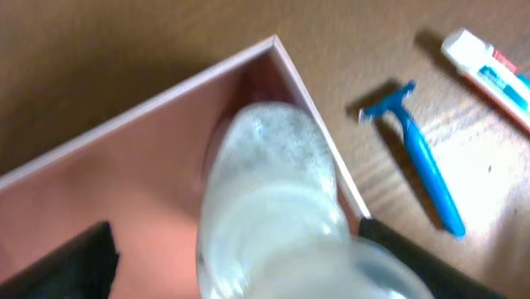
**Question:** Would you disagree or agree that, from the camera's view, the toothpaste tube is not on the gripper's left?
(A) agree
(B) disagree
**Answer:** A

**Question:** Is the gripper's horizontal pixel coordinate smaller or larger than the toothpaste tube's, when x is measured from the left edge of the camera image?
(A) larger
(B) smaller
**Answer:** B

